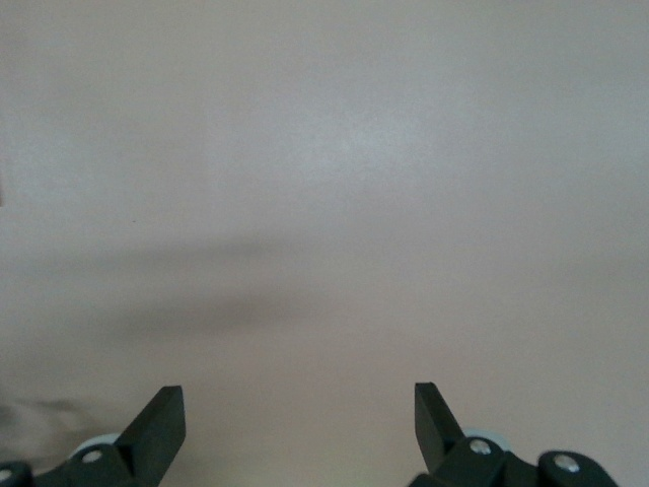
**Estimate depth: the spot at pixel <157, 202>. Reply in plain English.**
The spot at pixel <157, 202> sits 55.7 centimetres from the camera.

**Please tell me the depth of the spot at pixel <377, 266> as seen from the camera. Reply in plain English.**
The picture puts the spot at pixel <377, 266> at a depth of 59.9 centimetres.

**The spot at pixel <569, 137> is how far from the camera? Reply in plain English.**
The estimated depth of the spot at pixel <569, 137> from the camera is 59.1 centimetres.

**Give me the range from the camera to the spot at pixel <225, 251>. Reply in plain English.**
From the lens, the spot at pixel <225, 251> is about 57.6 centimetres away.

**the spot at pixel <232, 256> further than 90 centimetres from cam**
no

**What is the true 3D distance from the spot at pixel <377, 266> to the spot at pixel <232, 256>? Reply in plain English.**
The distance separating the spot at pixel <377, 266> and the spot at pixel <232, 256> is roughly 21.8 centimetres.

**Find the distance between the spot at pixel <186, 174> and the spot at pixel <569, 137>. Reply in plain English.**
The 3D distance between the spot at pixel <186, 174> and the spot at pixel <569, 137> comes to 57.3 centimetres.

